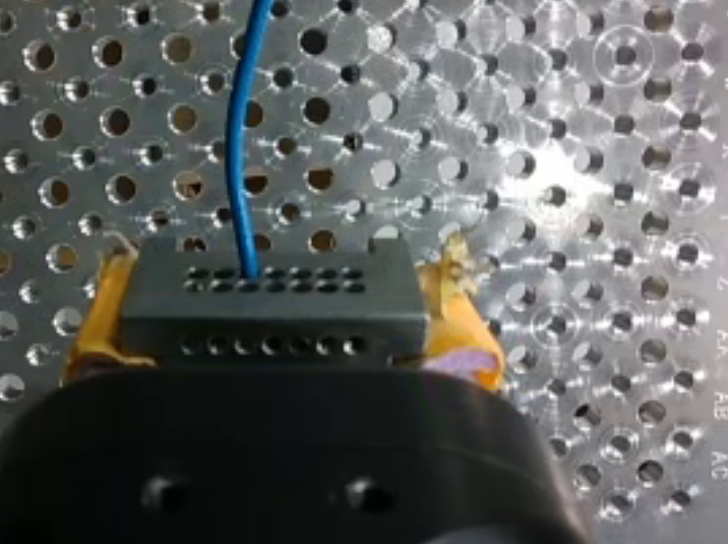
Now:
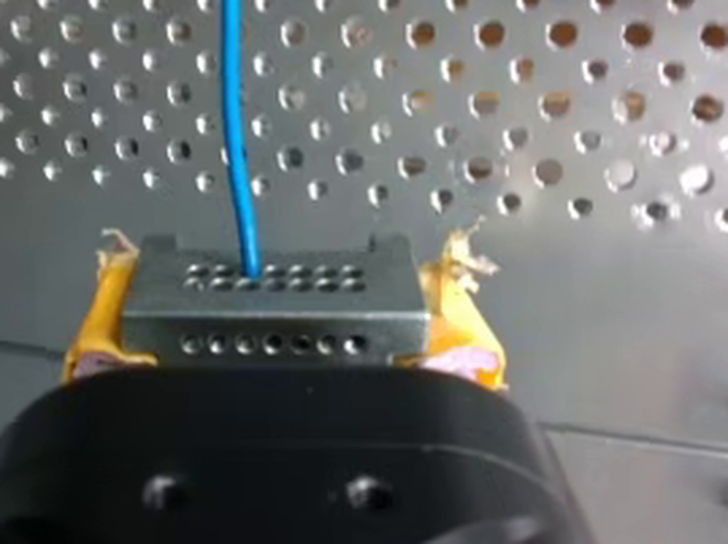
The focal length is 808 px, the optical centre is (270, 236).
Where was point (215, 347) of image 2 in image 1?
moved
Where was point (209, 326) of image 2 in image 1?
moved
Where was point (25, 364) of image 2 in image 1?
out of view
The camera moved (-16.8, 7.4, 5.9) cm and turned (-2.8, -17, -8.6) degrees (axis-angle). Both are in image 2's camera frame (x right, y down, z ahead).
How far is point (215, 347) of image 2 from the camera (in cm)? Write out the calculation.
Same point in image 1: it moved, so can't triangulate
Depth by eye ≈ 11.5 cm
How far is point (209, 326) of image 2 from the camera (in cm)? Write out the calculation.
Same point in image 1: it moved, so can't triangulate
Depth by eye ≈ 11.2 cm
